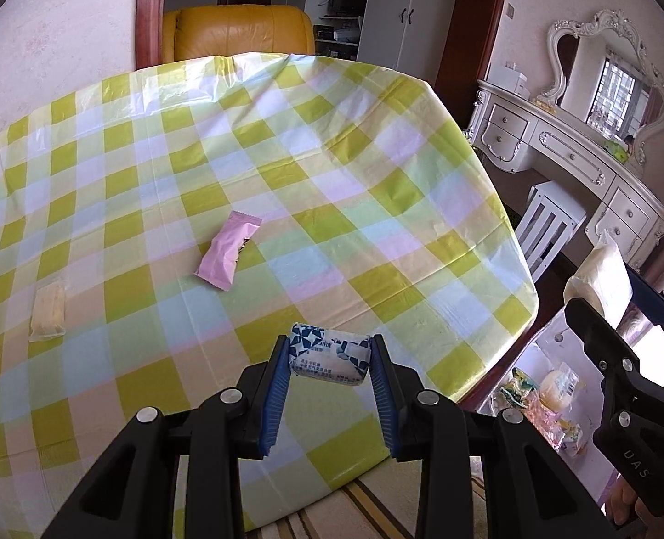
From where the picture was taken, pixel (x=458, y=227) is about 33.2 cm away.
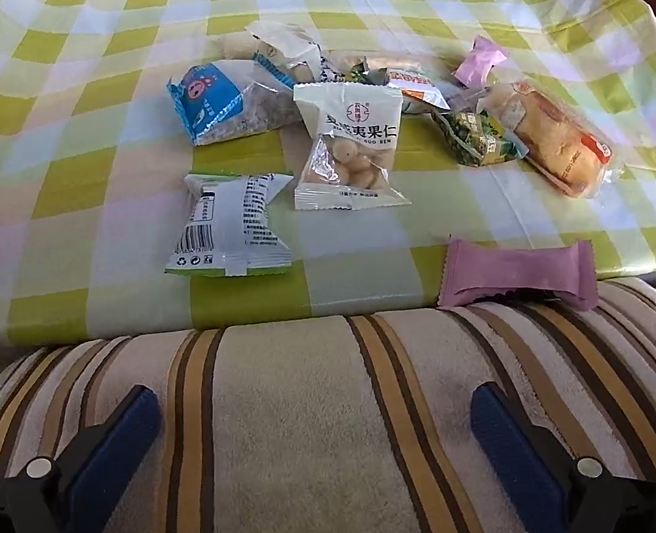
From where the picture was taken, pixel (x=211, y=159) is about 21.7 cm away.
